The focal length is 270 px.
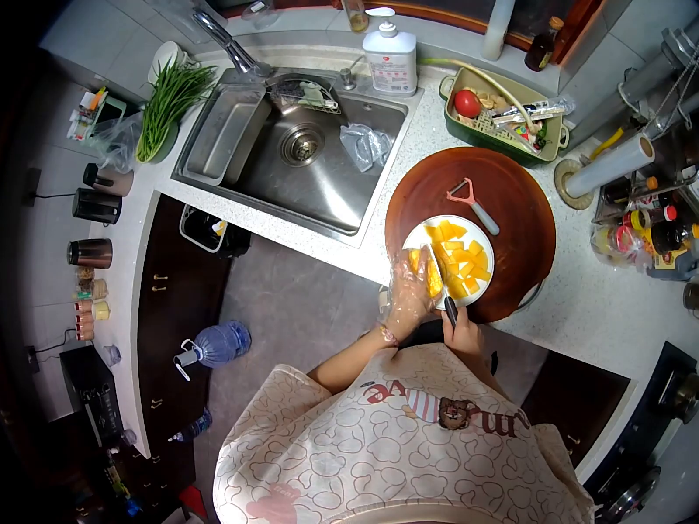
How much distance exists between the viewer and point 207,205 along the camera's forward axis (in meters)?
0.743

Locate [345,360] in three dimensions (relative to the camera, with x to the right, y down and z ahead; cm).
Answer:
(-0.9, 16.9, 44.2)

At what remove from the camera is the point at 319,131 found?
2.909 feet

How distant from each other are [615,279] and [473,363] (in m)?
0.537

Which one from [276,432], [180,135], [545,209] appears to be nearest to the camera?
[276,432]

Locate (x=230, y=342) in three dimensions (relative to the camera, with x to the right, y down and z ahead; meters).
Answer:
(-0.698, 0.452, 1.389)

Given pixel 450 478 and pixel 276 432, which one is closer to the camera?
pixel 450 478

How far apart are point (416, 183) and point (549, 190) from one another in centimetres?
35.5

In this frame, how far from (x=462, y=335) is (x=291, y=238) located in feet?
1.523

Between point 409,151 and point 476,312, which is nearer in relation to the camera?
point 476,312

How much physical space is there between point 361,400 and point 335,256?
0.425 m

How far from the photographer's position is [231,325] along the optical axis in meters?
1.508

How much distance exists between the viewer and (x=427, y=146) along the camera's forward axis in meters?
0.600

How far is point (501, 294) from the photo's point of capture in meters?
0.515

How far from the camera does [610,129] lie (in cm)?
36.9

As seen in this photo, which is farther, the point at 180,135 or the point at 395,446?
the point at 180,135

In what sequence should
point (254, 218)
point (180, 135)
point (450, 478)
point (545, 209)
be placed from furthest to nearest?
1. point (180, 135)
2. point (254, 218)
3. point (545, 209)
4. point (450, 478)

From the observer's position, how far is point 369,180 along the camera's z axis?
85.9cm

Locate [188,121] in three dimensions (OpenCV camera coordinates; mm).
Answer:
(-631, -530, 785)

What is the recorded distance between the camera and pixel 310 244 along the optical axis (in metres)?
0.663

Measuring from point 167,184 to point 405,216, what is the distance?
33.71 inches

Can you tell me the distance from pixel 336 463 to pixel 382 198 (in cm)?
55.5

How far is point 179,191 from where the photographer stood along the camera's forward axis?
788 mm
